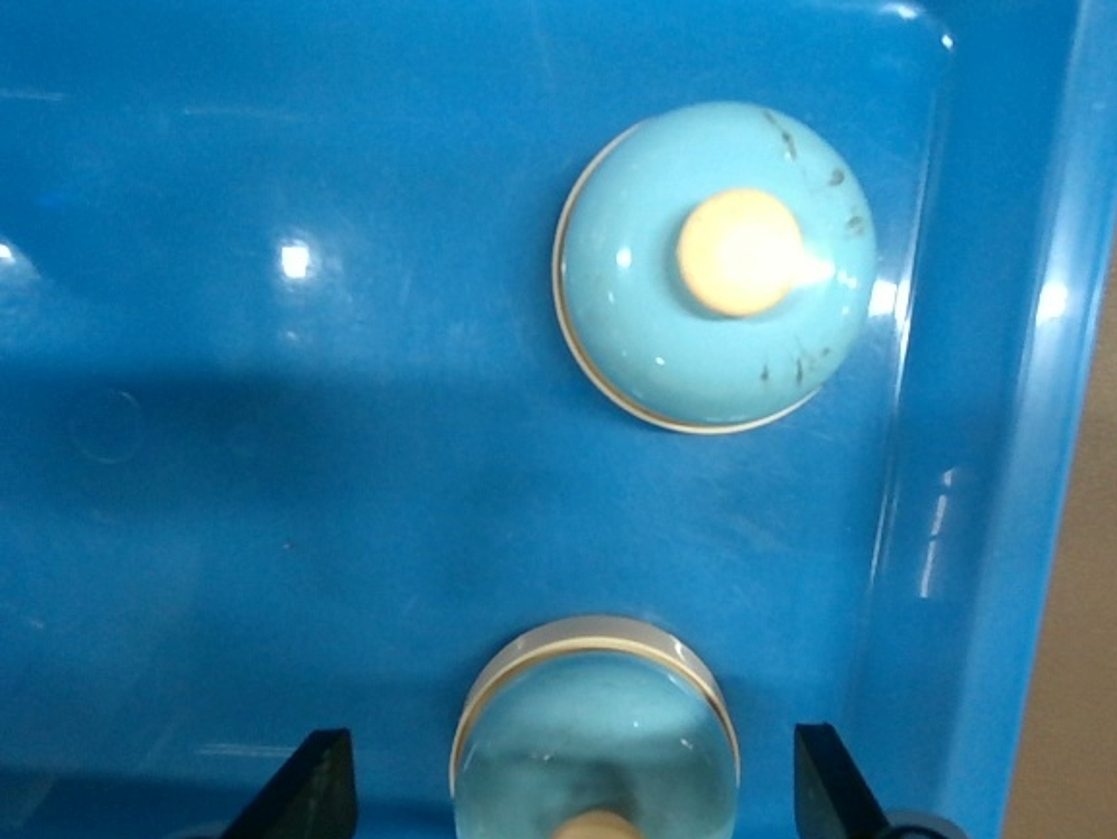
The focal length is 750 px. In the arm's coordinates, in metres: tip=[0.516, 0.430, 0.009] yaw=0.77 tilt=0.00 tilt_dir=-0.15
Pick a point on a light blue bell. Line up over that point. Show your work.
Light blue bell: at (596, 764)
Going straight down, the gripper lands at: (573, 739)
Offset right in the picture ≈ 0.006 m
Offset up in the picture ≈ 0.007 m, ignoring height (the point only appears below the landing spot because of the viewpoint)
Picture right, in the arm's axes = (cos(yaw), sin(yaw)) = (cos(0.77), sin(0.77)) = (0.718, 0.696)
Picture up, in the arm's axes = (-sin(yaw), cos(yaw)) = (-0.696, 0.718)
Move = offset right · picture right + offset up · picture up = 0.006 · (0.718, 0.696) + 0.007 · (-0.696, 0.718) = (-0.001, 0.009) m
Target = tip + move = (0.516, 0.430) + (-0.001, 0.009) = (0.515, 0.439) m
Length of the move = √((-0.001)² + 0.009²) = 0.009 m
Lined up already (within 0.02 m)? 0.009 < 0.02, so yes
